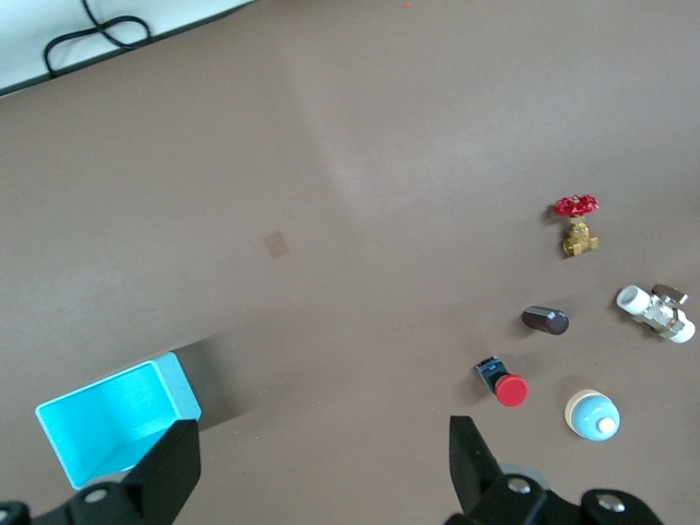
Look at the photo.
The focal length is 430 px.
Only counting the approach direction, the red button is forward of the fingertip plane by 0.324 m.
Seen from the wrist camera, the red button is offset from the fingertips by 0.195 m right.
